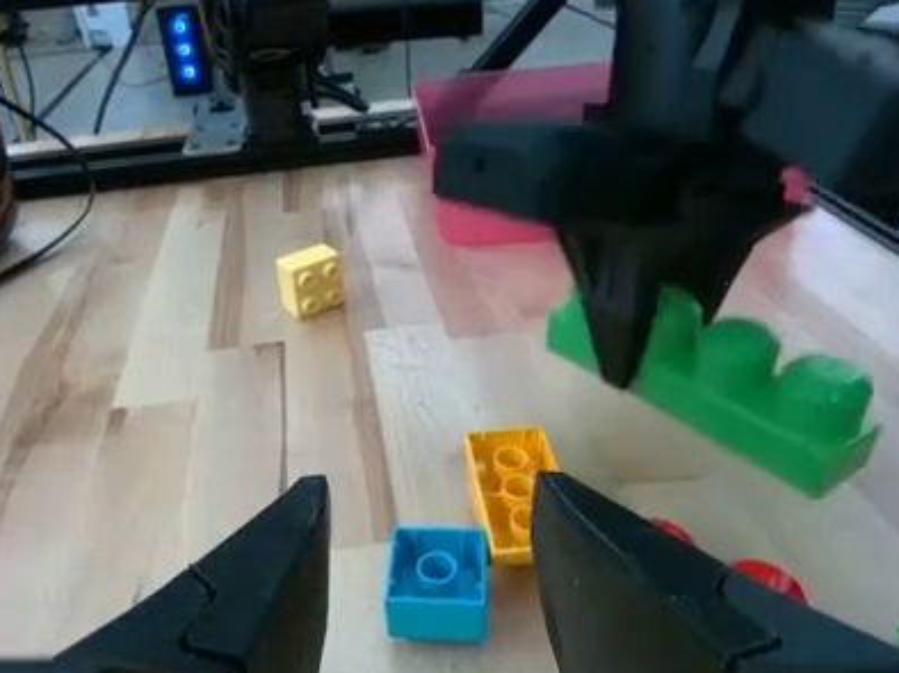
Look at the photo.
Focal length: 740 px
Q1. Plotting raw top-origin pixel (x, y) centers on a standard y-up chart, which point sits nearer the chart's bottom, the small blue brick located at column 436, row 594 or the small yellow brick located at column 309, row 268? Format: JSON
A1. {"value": "the small yellow brick"}

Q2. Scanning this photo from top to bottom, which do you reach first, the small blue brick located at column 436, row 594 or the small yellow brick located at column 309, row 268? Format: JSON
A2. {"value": "the small yellow brick"}

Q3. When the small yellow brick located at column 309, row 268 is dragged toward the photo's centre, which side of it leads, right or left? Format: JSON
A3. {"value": "right"}

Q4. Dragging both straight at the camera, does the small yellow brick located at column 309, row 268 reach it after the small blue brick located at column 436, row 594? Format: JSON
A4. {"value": "yes"}

